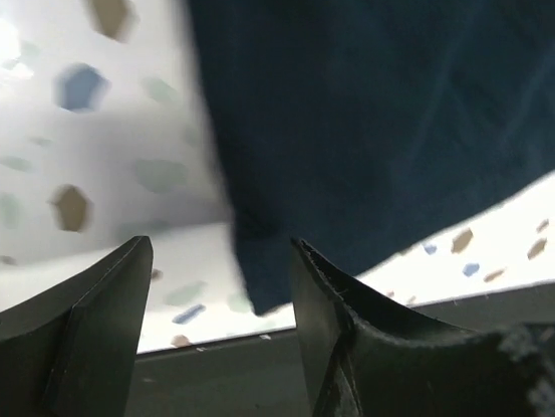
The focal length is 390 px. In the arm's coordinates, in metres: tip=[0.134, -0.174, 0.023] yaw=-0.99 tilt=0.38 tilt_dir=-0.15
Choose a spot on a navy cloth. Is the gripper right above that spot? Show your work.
Navy cloth: at (377, 69)
Spot straight below the gripper: (210, 220)
Gap right in the picture ≈ 0.062 m
Gap up in the picture ≈ 0.058 m
Picture right, in the arm's axes = (cos(yaw), sin(yaw)) = (cos(-0.99), sin(-0.99)) = (0.549, -0.836)
Picture up, in the arm's axes = (-sin(yaw), cos(yaw)) = (0.836, 0.549)
Move = gap right · picture right + gap up · picture up = 0.062 · (0.549, -0.836) + 0.058 · (0.836, 0.549) = (0.083, -0.020) m
New position = tip + move = (0.134, -0.174) + (0.083, -0.020) = (0.217, -0.194) m
Length of the move = √(0.083² + (-0.020)²) = 0.085 m
Lined up (within 0.02 m)? 0.085 ≥ 0.02, so no
